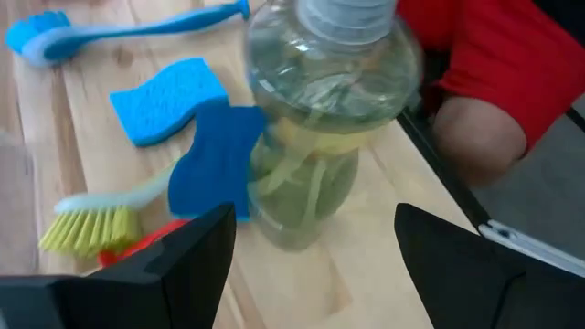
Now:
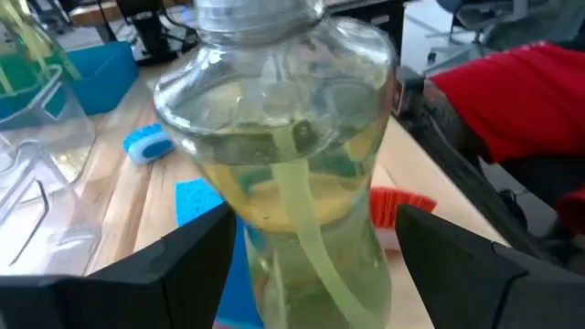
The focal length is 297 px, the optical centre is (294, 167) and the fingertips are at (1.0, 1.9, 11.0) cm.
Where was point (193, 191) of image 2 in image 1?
[135, 102]
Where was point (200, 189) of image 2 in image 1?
[141, 99]
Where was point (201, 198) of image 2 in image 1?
[148, 110]
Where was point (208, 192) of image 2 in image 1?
[152, 101]
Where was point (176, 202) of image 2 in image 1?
[118, 114]
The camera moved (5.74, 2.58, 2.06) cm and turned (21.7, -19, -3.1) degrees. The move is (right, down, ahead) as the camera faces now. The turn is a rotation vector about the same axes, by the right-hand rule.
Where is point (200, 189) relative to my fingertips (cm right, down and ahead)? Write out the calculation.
Match in image 1: (141, 99)
Lens distortion: small
Corrected for the turn = (141, 99) rotated by (-21.7, 19, 3.1) degrees = (254, 210)
Disparity in x = 254 - 200 = 54 px
Pixels from centre = 254 - 294 = -40 px
Depth = (focal length × move right - pixels from centre × move ahead) / disparity = (297 × 5.74 - (-40) × 2.06) / 54 = (1704.78 - (-82.4)) / 54 = 1787.18 / 54 = 33.1 cm
Right of the camera = (x - centre x) × depth / focal length = (200 - 294) × 33.1 / 297 = -10.5 cm
Down from the camera = (y - centre y) × depth / focal length = (189 - 167) × 33.1 / 297 = 2.5 cm
From the fingertips = (right, down, depth) - fingertips = (-10.5, 2.5, 33.1) - (1.0, 1.9, 11.0) = (-11.5, 0.6, 22.1) cm
Between the fingers? no
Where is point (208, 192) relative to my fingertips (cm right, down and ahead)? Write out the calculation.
Match in image 1: (152, 101)
Lens distortion: small
Corrected for the turn = (152, 101) rotated by (-21.7, 19, 3.1) degrees = (262, 212)
Disparity in x = 262 - 208 = 54 px
Pixels from centre = 262 - 294 = -32 px
Depth = (focal length × move right - pixels from centre × move ahead) / disparity = (297 × 5.74 - (-32) × 2.06) / 54 = (1704.78 - (-65.92)) / 54 = 1770.7 / 54 = 32.8 cm
Right of the camera = (x - centre x) × depth / focal length = (208 - 294) × 32.8 / 297 = -9.5 cm
Down from the camera = (y - centre y) × depth / focal length = (192 - 167) × 32.8 / 297 = 2.8 cm
From the fingertips = (right, down, depth) - fingertips = (-9.5, 2.8, 32.8) - (1.0, 1.9, 11.0) = (-10.5, 0.9, 21.8) cm
Between the fingers? no
